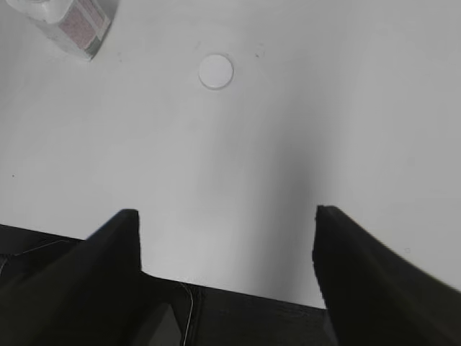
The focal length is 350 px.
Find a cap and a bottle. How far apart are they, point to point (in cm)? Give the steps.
Cap: at (215, 72), depth ≈ 40.3 cm
Bottle: at (72, 25), depth ≈ 33.4 cm
Difference in the image plane ≈ 13.4 cm
Depth difference = 40.3 - 33.4 = 6.9 cm
Straight-line distance = sqrt(difference in the image plane^2 + depth difference^2) = sqrt(13.4^2 + 6.9^2) = 15.1 cm
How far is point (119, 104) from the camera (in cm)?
39.9
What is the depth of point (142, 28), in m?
0.410
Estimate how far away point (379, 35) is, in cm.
41.3
